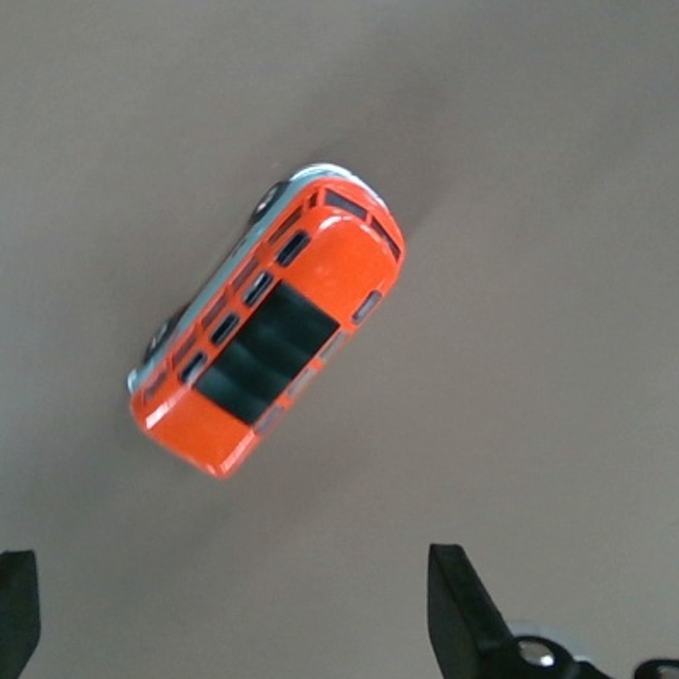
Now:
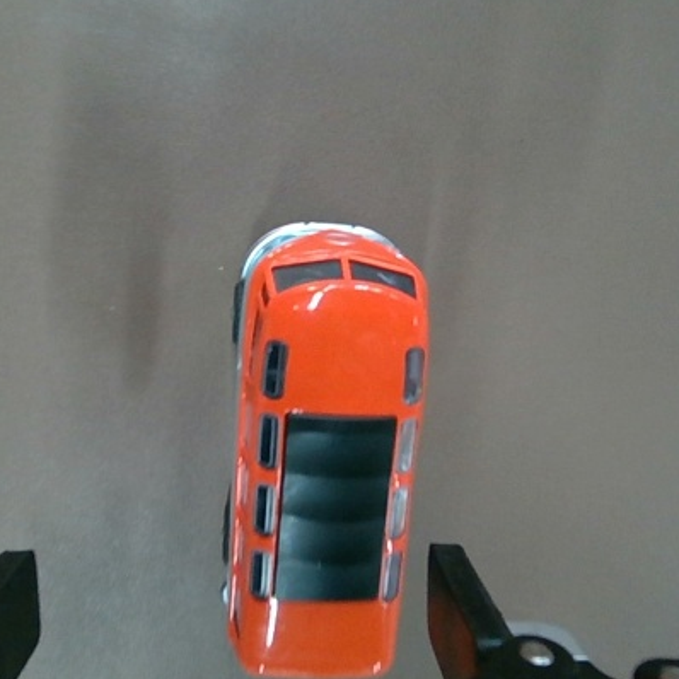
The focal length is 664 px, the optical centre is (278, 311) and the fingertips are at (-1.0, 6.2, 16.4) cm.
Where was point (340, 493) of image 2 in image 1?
[277, 348]
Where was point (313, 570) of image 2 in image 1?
[226, 384]
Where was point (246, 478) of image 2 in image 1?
[221, 302]
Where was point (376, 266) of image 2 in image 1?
[384, 231]
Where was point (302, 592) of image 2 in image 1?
[210, 393]
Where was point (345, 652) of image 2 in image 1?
[206, 446]
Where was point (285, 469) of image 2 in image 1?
[256, 312]
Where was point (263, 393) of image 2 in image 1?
[275, 258]
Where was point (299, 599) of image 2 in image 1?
[204, 396]
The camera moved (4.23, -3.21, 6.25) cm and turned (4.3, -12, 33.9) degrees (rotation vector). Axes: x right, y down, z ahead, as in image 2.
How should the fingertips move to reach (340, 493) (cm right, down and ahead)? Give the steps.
In image 1: (277, 348)
Lens distortion: small
Corrected for the turn = (277, 348) rotated by (-4.3, 12, -33.9) degrees = (447, 350)
Shift in y = 350 − 493 = -143 px
Pixels from centre = 350 − 311 = 39 px
Depth = (focal length × move down − pixels from centre × move ahead) / shift = (664 × (-3.21) − 39 × 6.25) / (-143) = (-2131.44 − 243.75) / (-143) = -2375.19 / (-143) = 16.6 cm
Right of the camera = (x − centre x) × depth / focal length = (340 − 278) × 16.6 / 664 = 1.6 cm
Down from the camera = (y − centre y) × depth / focal length = (493 − 311) × 16.6 / 664 = 4.6 cm
Offset = (right, down, depth) − fingertips = (1.6, 4.6, 16.6) − (-1.0, 6.2, 16.4) = (2.6, -1.6, 0.2) cm
Is that point where the fingertips would close? maybe
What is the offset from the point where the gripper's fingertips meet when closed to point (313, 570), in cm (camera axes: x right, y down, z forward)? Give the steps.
In image 1: (226, 384)
Lens distortion: small
Corrected for the turn = (226, 384) rotated by (-4.3, 12, -33.9) degrees = (424, 410)
Shift in y = 410 − 570 = -160 px
Pixels from centre = 410 − 311 = 99 px
Depth = (focal length × move down − pixels from centre × move ahead) / shift = (664 × (-3.21) − 99 × 6.25) / (-160) = (-2131.44 − 618.75) / (-160) = -2750.19 / (-160) = 17.2 cm
Right of the camera = (x − centre x) × depth / focal length = (313 − 278) × 17.2 / 664 = 0.9 cm
Down from the camera = (y − centre y) × depth / focal length = (570 − 311) × 17.2 / 664 = 6.7 cm
Offset = (right, down, depth) − fingertips = (0.9, 6.7, 17.2) − (-1.0, 6.2, 16.4) = (1.9, 0.5, 0.8) cm
Is that point where the fingertips would close? maybe
